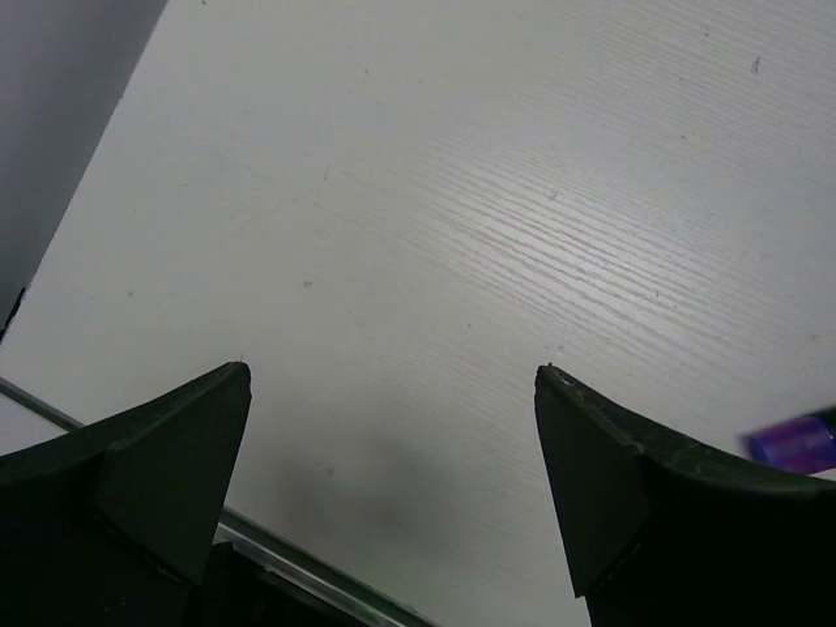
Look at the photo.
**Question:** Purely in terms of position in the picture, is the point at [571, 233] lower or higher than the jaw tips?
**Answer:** higher

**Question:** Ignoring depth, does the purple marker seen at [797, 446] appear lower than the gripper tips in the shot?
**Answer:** yes

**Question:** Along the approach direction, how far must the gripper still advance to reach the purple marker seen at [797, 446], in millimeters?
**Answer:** 28 mm

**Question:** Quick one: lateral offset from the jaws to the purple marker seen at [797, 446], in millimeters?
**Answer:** right 195 mm

